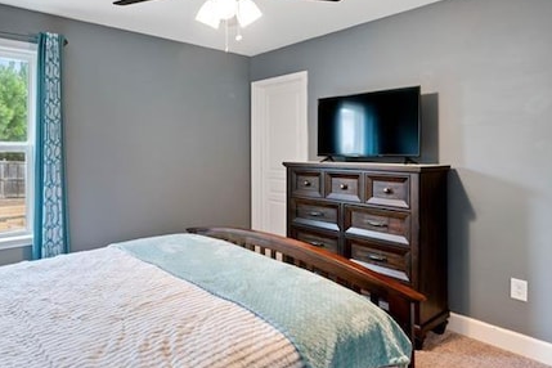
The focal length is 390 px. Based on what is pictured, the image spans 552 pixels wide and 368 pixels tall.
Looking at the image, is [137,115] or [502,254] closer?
[502,254]

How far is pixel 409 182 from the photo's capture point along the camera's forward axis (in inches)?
109

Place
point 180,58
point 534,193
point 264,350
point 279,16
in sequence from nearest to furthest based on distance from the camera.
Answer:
point 264,350
point 534,193
point 279,16
point 180,58

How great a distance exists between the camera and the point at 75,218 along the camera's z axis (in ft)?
10.5

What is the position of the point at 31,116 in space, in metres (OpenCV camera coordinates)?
(-1.98, -0.55, 2.96)

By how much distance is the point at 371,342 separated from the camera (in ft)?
4.92

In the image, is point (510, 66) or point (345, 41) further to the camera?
point (345, 41)

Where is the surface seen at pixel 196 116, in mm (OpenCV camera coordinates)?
(-848, -715, 4032)

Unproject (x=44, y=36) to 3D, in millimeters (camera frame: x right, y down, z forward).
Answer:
(-1840, -1168, 2865)

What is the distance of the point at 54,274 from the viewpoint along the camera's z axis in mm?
1845

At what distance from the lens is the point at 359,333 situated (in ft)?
4.84

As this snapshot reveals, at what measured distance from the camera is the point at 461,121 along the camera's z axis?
2.99 m

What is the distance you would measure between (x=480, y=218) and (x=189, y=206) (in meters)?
2.56

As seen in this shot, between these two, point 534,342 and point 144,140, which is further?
point 144,140

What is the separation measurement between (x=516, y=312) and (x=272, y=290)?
202 centimetres

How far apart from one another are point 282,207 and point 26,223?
8.20ft

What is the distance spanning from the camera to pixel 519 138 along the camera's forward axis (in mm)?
2738

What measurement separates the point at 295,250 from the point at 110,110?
2264mm

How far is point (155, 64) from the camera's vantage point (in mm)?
3665

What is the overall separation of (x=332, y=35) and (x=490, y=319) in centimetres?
261

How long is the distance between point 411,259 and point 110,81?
9.31 feet

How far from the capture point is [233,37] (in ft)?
12.7

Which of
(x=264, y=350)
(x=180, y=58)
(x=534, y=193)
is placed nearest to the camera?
(x=264, y=350)
